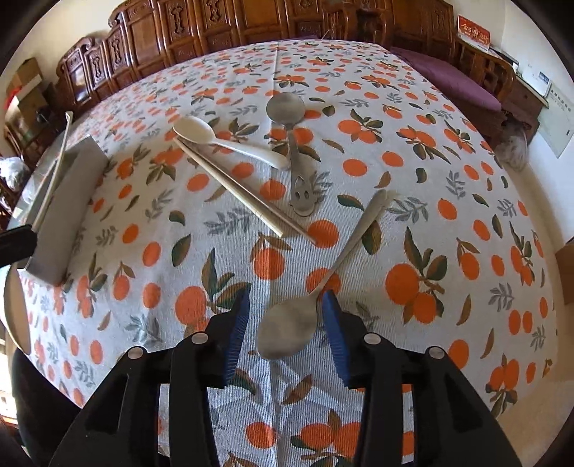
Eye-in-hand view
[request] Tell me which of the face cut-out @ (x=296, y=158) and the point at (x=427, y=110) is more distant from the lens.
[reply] The point at (x=427, y=110).
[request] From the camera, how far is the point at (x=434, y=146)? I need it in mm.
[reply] Approx. 183 millimetres.
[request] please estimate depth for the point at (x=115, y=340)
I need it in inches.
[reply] Approx. 4.9 inches.
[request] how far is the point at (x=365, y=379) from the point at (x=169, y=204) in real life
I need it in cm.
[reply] Approx. 19.0 centimetres.
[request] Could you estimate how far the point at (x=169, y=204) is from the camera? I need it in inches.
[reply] Approx. 6.9 inches.
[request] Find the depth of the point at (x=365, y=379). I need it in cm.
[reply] Approx. 6.0 centimetres.
